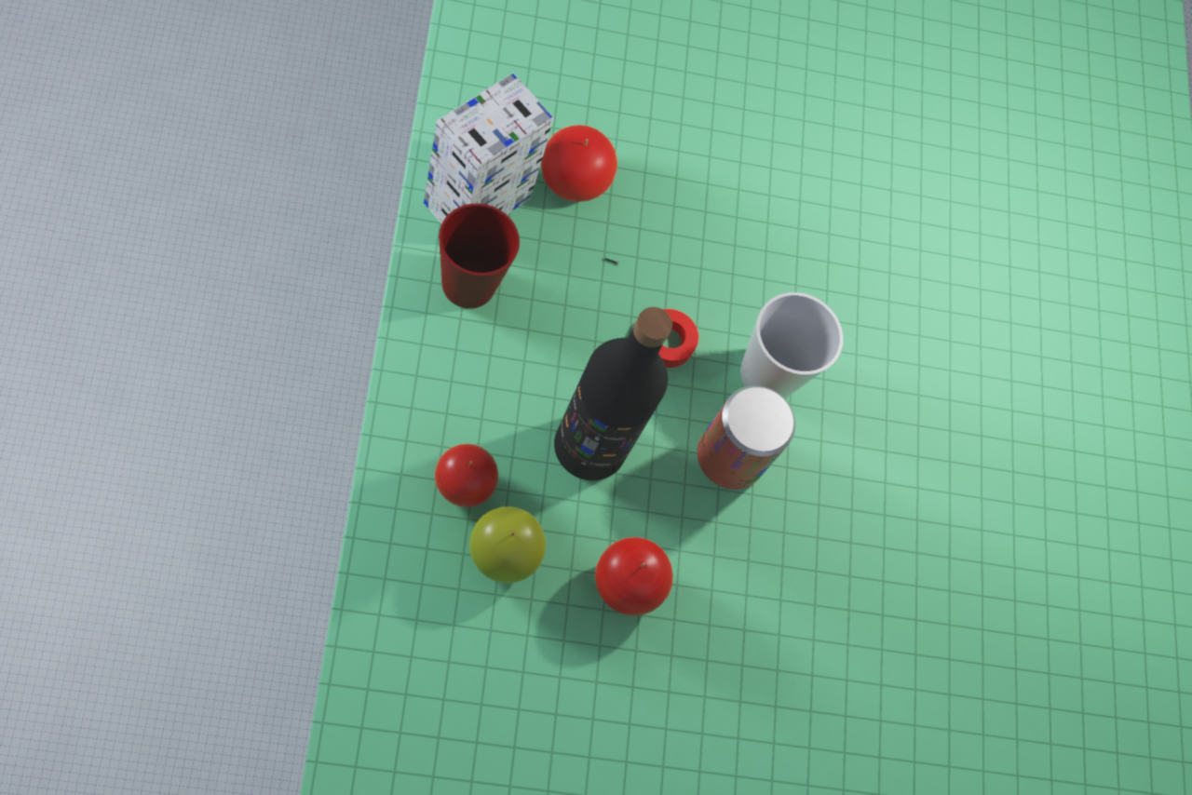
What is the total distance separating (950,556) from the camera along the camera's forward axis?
156.8cm

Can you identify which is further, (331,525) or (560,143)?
(331,525)

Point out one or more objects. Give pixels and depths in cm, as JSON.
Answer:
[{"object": "cup", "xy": [791, 343], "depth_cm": 159.8}]

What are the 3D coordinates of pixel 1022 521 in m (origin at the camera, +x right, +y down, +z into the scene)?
(0.452, 0.132, 1.598)

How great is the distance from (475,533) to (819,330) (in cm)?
41.6

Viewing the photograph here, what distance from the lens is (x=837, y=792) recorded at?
145.2 cm

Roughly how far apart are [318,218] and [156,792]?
0.991m

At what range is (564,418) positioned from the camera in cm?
147.3

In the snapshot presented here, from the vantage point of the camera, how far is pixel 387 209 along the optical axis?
264.5 cm

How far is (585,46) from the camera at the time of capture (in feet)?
5.654

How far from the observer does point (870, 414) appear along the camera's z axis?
161.3 cm

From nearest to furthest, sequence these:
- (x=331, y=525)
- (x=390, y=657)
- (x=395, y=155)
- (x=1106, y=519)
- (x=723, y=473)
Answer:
(x=390, y=657) → (x=723, y=473) → (x=1106, y=519) → (x=331, y=525) → (x=395, y=155)

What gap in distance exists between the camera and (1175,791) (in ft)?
4.975

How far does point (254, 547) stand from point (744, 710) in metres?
1.142

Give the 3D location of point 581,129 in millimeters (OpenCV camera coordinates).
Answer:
(-15, -284, 1596)

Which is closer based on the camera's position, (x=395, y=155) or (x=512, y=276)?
(x=512, y=276)

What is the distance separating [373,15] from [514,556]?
1655 mm

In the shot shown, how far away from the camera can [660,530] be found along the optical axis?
59.83 inches
